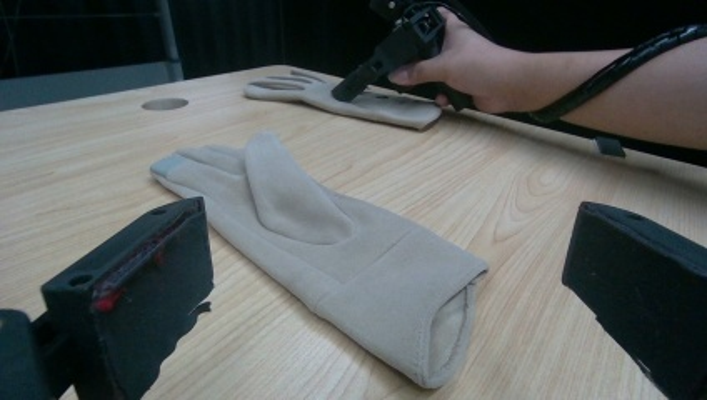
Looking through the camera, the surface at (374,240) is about 216 mm away.
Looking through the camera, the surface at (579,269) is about 91 mm away.
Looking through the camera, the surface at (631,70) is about 277 mm away.
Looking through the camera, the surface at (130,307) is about 61 mm away.
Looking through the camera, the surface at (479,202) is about 262 mm away.
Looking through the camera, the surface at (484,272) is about 196 mm away.
